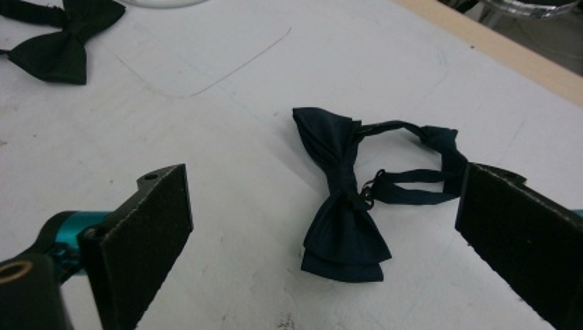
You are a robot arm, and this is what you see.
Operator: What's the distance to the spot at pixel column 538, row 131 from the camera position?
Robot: Maybe 233 mm.
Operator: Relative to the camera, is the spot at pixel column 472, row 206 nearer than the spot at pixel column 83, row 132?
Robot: yes
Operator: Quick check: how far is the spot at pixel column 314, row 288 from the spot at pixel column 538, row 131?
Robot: Around 214 mm, point to point.
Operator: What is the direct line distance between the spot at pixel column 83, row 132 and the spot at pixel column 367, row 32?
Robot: About 249 mm apart.
